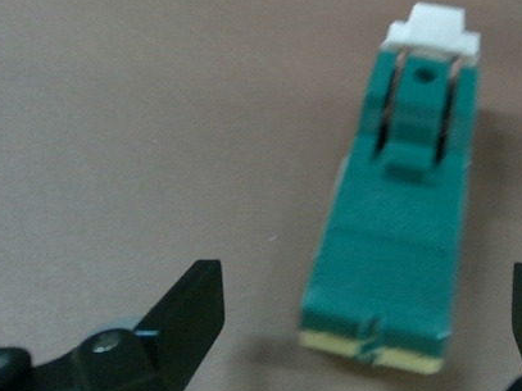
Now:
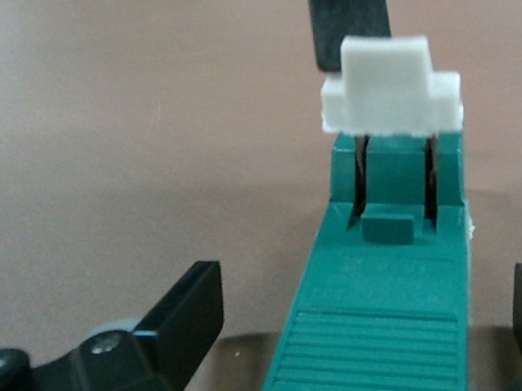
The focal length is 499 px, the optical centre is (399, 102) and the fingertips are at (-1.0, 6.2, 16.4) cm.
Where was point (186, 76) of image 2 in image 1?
out of view
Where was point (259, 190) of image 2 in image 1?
[284, 88]
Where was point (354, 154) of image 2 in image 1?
[386, 91]
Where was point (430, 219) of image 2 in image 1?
[438, 162]
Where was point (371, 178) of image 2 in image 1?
[396, 119]
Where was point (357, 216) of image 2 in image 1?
[378, 150]
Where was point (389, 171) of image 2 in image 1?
[412, 114]
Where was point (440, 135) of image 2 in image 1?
[459, 86]
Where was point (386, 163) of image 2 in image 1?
[411, 106]
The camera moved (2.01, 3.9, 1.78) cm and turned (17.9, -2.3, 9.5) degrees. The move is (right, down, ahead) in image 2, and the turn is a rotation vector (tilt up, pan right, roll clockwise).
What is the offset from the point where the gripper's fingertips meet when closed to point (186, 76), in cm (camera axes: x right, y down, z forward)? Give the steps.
Match in image 1: out of view, so can't triangulate
Depth by eye: about 34.2 cm
Right of the camera = (x - centre x) * depth / focal length = (186 - 399) * 34.2 / 499 = -14.6 cm
Down from the camera = (y - centre y) * depth / focal length = (76 - 102) * 34.2 / 499 = -1.8 cm
From the fingertips = (right, down, depth) - fingertips = (-14.6, -1.8, 34.2) - (-1.0, 6.2, 16.4) = (-13.6, -8.0, 17.8) cm
Between the fingers? no
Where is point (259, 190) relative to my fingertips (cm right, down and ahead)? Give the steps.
Match in image 1: (284, 88)
Lens distortion: small
Without the rotation = (284, 88) rotated by (-17.9, 2.3, -9.5) degrees = (313, 265)
Parallax in y = 265 - 190 = 75 px
Pixels from centre = 265 - 102 = 163 px
Depth = (focal length * move down - pixels from centre * move ahead) / parallax = (499 * 3.9 - 163 * 1.78) / 75 = (1946.1 - 290.14) / 75 = 1655.96 / 75 = 22.1 cm
Right of the camera = (x - centre x) * depth / focal length = (259 - 399) * 22.1 / 499 = -6.2 cm
Down from the camera = (y - centre y) * depth / focal length = (190 - 102) * 22.1 / 499 = 3.9 cm
From the fingertips = (right, down, depth) - fingertips = (-6.2, 3.9, 22.1) - (-1.0, 6.2, 16.4) = (-5.2, -2.3, 5.7) cm
Between the fingers? no
